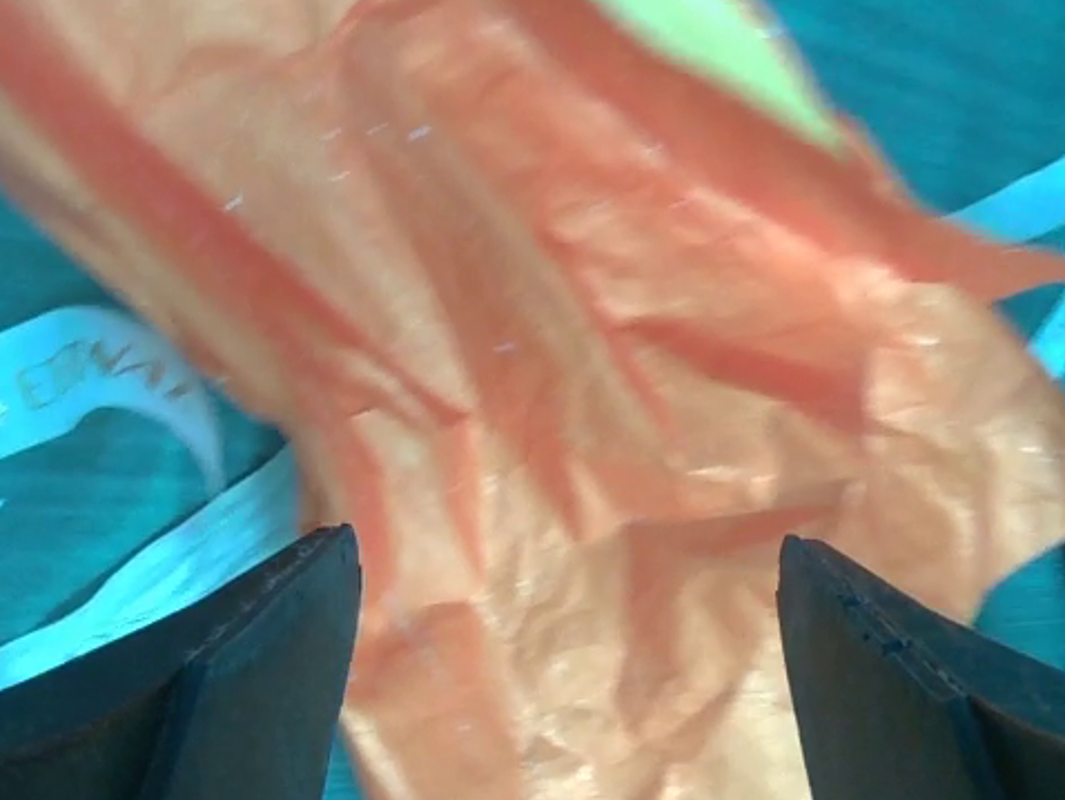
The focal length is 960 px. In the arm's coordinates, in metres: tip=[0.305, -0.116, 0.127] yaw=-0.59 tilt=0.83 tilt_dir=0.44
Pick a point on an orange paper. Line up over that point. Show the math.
Orange paper: pixel (618, 342)
Going straight down, the gripper lands at: (387, 455)
Offset right in the image ≈ 0.054 m
Offset up in the image ≈ 0.024 m
Image right, in the arm's axes = (cos(yaw), sin(yaw)) = (cos(-0.59), sin(-0.59)) = (0.831, -0.556)
Image up, in the arm's axes = (-sin(yaw), cos(yaw)) = (0.556, 0.831)
Move = offset right · image right + offset up · image up = 0.054 · (0.831, -0.556) + 0.024 · (0.556, 0.831) = (0.058, -0.010) m
New position = tip + move = (0.305, -0.116) + (0.058, -0.010) = (0.363, -0.126) m
Length of the move = √(0.058² + (-0.010)²) = 0.059 m
Lined up before the move (within 0.02 m)? 0.059 ≥ 0.02, so no
